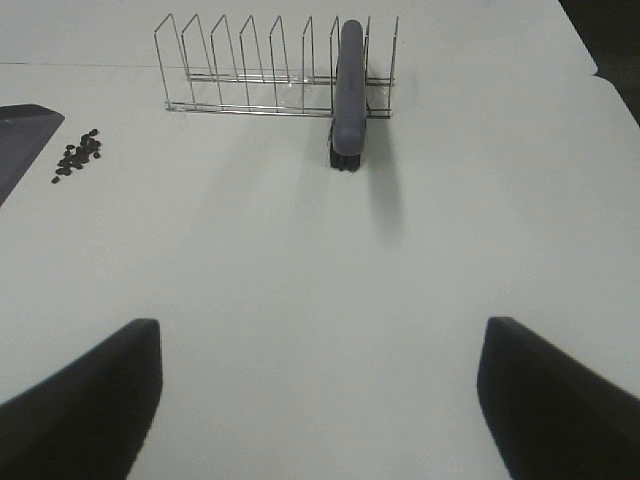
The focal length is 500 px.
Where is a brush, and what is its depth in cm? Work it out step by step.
Position in the image: (349, 90)
Edges: (334, 94), (365, 97)
Apparent span = √((365 - 334)² + (97 - 94)²) = 31 px
True span ≈ 3.1 cm
Depth = focal length × true span / apparent span = 500 × 3.1 / 31 = 50.0 cm
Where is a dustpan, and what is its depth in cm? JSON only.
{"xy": [20, 139], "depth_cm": 62.2}
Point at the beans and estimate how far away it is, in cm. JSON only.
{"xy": [79, 154], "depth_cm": 59.7}
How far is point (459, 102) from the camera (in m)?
0.667
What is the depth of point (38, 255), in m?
0.485
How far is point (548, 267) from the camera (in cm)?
46.1
